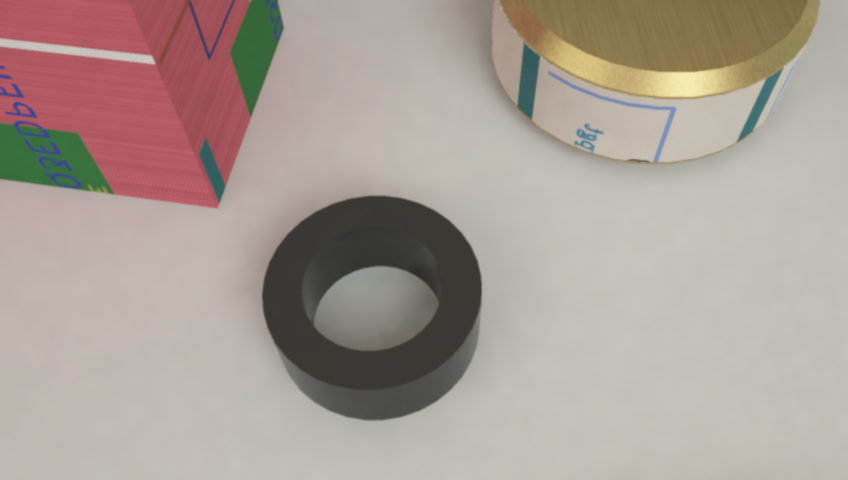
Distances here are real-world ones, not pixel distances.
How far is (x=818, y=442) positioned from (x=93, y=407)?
167mm

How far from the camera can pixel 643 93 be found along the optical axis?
19.9cm

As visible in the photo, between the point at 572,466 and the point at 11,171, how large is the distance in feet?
0.544

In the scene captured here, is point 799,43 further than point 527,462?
Yes

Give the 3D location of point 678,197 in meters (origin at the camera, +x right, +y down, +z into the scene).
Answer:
(0.068, -0.011, 0.221)

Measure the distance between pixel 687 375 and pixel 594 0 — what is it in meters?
0.096

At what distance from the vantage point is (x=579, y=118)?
215mm

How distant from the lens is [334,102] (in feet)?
0.792

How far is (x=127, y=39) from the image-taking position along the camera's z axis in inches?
6.69

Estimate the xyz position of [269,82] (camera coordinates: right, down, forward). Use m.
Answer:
(-0.046, -0.047, 0.246)

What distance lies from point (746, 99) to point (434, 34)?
0.315 ft

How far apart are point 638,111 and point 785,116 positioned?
0.058m

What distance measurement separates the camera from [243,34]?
0.733ft

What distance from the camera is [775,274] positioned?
20.8 centimetres

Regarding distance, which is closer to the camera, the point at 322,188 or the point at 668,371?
the point at 668,371

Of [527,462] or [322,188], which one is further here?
[322,188]

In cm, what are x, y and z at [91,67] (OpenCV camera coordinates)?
(-7.2, -3.8, 18.0)

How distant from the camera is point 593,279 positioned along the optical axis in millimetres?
208

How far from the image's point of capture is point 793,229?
0.703 feet

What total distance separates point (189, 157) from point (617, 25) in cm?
11.1

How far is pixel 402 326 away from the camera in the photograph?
0.665ft
